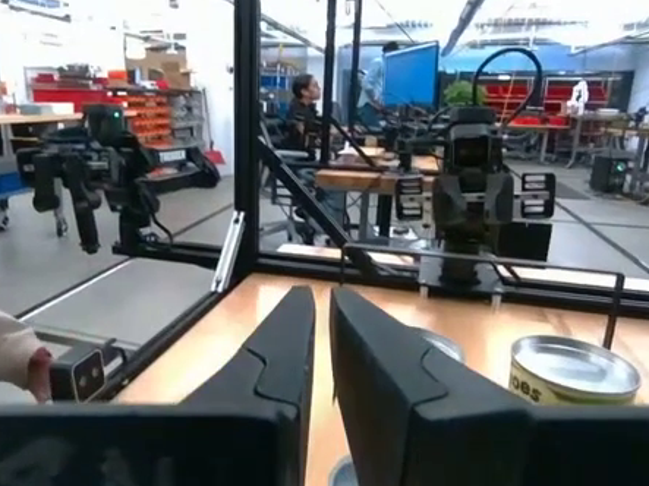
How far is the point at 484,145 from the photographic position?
0.61 metres

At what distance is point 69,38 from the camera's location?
465.6cm

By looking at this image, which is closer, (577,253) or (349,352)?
(349,352)

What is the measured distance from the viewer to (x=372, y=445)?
0.08 metres

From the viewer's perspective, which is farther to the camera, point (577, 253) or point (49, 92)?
point (49, 92)

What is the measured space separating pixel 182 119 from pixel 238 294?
4.96 meters

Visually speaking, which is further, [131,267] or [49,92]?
[49,92]

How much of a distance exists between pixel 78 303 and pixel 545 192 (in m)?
2.63

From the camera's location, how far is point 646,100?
522.2 centimetres

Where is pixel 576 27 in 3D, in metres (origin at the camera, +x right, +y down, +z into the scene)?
(2.501, -2.161, 4.969)

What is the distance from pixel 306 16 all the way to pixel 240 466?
5352 mm

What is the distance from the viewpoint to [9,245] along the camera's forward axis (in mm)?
3378

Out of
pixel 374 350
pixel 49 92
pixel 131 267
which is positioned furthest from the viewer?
pixel 49 92

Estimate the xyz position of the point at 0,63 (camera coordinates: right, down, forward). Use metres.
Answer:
(-2.898, -1.610, 3.967)

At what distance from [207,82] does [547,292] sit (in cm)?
515.2

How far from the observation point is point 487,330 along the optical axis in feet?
2.21

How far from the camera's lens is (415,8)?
4.78 meters

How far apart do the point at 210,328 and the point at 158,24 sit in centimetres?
554.0

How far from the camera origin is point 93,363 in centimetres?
44.6

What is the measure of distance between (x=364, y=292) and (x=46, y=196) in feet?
1.78

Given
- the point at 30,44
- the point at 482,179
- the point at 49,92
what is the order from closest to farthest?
the point at 482,179 < the point at 49,92 < the point at 30,44

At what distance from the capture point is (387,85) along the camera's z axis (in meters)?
3.47

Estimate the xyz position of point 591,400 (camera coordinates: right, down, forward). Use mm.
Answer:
(145, 86, 276)
